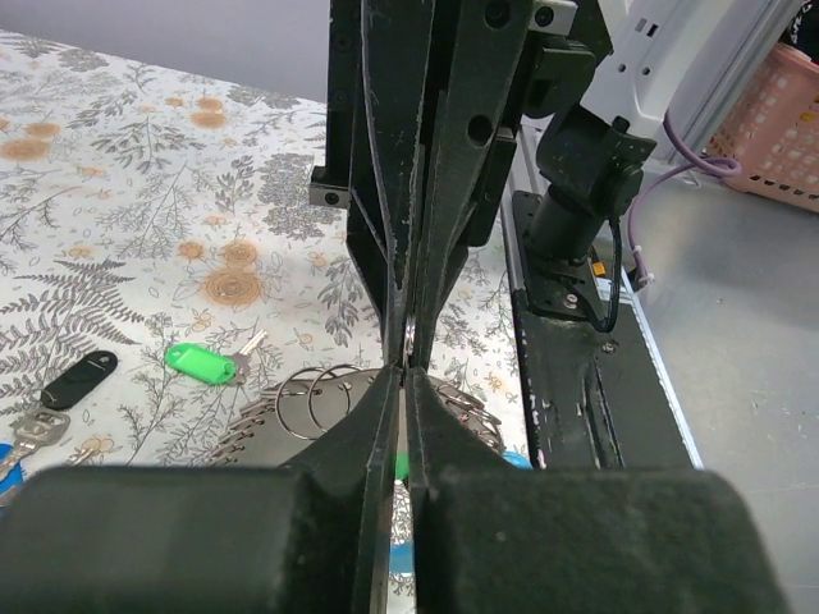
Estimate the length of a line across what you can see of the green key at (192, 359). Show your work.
True size ≈ 5.1 cm
Opposite edges: (167, 349), (234, 377)
Size in pixels = √((234 − 167)² + (377 − 349)²) = 73 px
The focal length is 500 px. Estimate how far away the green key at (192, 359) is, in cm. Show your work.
Distance from the camera = focal length × true size / size in pixels = 500 × 5.1 / 73 = 34.9 cm
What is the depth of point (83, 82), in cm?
56.4
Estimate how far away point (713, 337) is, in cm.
46.9
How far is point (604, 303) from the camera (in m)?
0.47
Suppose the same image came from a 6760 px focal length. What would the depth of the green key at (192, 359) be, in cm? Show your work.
Distance from the camera = focal length × true size / size in pixels = 6760 × 5.1 / 73 = 472.3 cm
